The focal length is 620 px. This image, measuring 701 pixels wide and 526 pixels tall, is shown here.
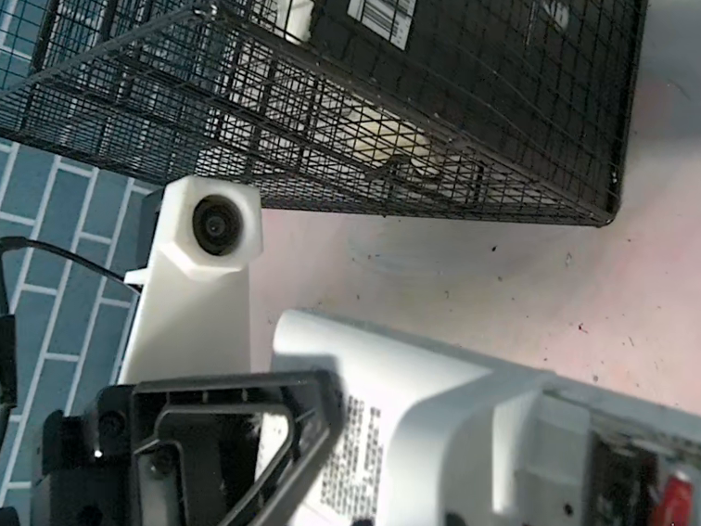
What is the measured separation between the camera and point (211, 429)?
197mm

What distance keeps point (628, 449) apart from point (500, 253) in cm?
29.7

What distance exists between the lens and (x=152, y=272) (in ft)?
0.763

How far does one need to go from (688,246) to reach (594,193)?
0.168ft

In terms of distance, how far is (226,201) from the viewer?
0.236 m

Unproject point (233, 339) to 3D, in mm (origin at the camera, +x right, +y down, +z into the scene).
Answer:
(-43, 26, 246)

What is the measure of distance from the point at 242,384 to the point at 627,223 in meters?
0.241

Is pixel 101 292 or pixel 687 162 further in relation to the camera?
pixel 101 292

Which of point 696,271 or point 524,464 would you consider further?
point 696,271

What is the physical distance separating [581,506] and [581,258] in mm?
262

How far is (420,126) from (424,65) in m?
0.022

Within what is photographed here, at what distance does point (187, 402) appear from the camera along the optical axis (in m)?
0.195

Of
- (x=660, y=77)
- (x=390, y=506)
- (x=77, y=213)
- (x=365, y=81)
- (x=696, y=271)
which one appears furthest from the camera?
(x=77, y=213)

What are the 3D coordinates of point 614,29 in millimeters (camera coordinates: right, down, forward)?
(145, -120, 323)

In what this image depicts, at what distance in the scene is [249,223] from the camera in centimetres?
24.0

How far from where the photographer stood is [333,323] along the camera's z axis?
0.168m

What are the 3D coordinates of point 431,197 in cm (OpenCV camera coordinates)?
(5.5, -4.1, 41.0)

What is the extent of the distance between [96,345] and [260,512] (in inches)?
25.38

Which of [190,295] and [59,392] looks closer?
[190,295]

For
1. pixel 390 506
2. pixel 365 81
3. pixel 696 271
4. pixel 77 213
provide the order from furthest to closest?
pixel 77 213
pixel 696 271
pixel 365 81
pixel 390 506

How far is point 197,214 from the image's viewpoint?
23.2 cm

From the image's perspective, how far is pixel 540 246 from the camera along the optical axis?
36.8cm

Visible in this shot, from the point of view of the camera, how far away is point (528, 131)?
0.281 metres
